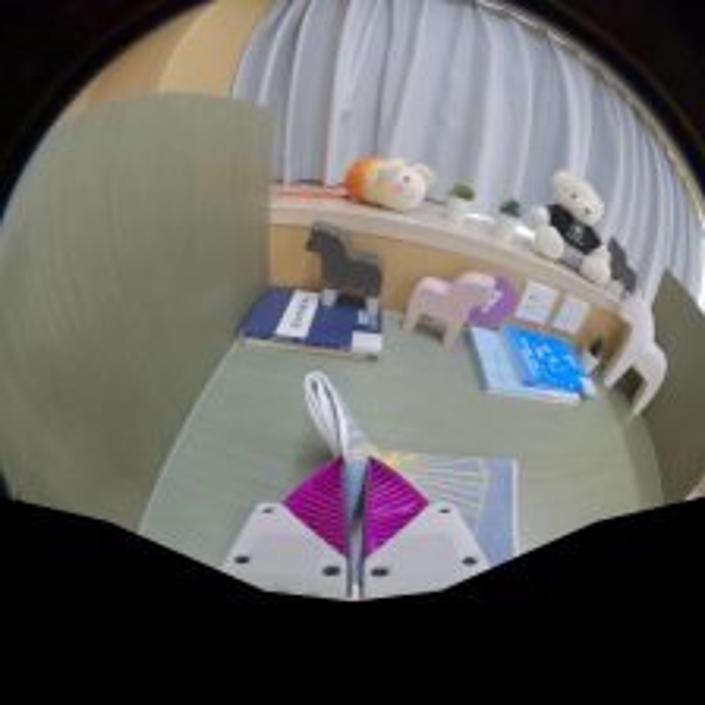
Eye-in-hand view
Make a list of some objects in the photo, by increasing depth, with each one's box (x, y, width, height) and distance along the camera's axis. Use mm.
1. orange and white plush toy: [343, 157, 91, 54]; 443 mm
2. light blue book: [469, 327, 110, 76]; 444 mm
3. dark gray horse figurine: [305, 220, 79, 95]; 445 mm
4. pink horse figurine: [403, 274, 91, 72]; 460 mm
5. small potted plant: [494, 198, 28, 44]; 464 mm
6. white card: [274, 290, 47, 50]; 464 mm
7. dark blue book: [242, 286, 142, 73]; 469 mm
8. dark blue book: [500, 324, 89, 69]; 470 mm
9. purple round sign: [469, 277, 47, 50]; 496 mm
10. small potted plant: [447, 183, 28, 40]; 506 mm

